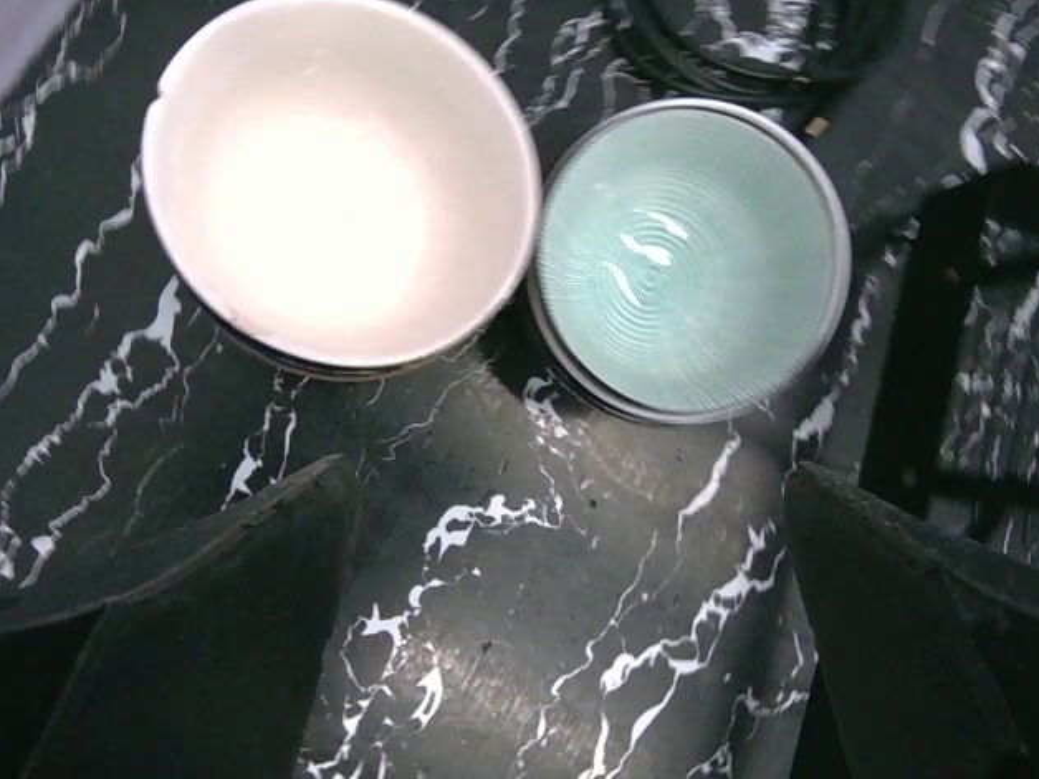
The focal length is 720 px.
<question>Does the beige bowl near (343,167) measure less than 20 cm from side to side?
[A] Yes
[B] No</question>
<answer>[A]</answer>
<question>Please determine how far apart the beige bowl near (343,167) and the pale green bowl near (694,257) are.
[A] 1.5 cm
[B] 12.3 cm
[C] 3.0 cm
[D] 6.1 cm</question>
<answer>[B]</answer>
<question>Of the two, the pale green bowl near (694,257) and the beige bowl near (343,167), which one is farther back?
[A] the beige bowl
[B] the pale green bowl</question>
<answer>[B]</answer>
